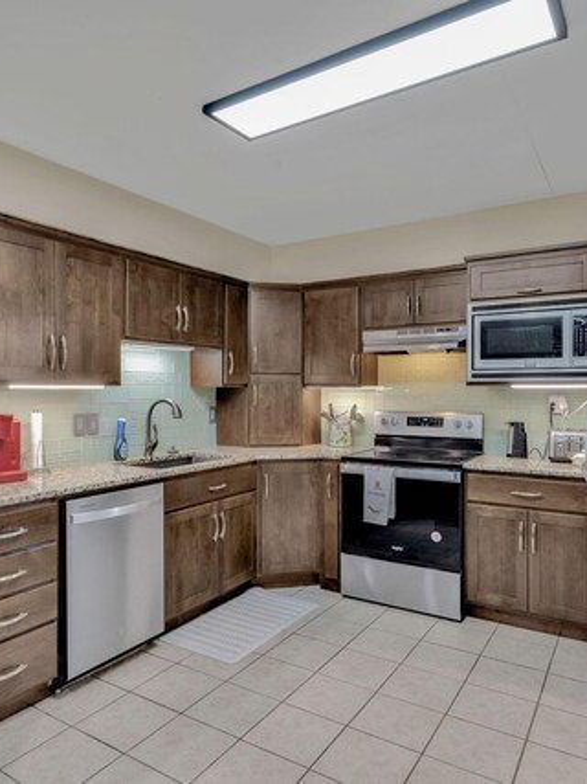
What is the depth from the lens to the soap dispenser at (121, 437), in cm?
352.9
